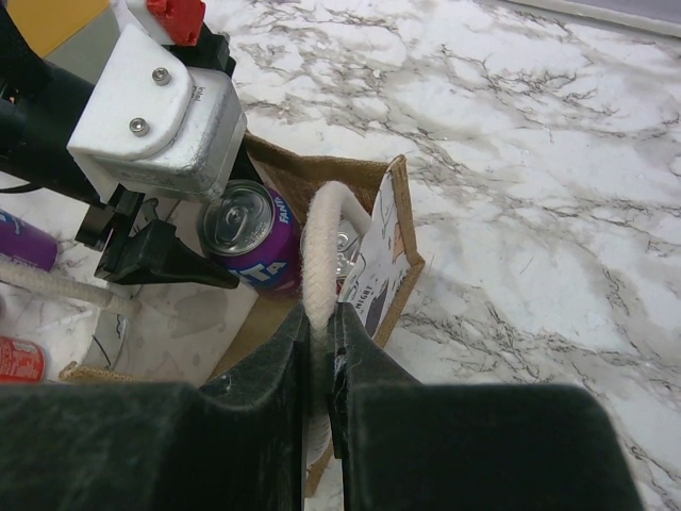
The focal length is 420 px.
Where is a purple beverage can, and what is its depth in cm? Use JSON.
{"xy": [249, 229], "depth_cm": 27.0}
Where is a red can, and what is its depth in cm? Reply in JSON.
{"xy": [22, 359], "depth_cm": 38.1}
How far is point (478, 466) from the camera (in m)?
0.031
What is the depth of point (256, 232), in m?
0.268
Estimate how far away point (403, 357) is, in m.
0.358
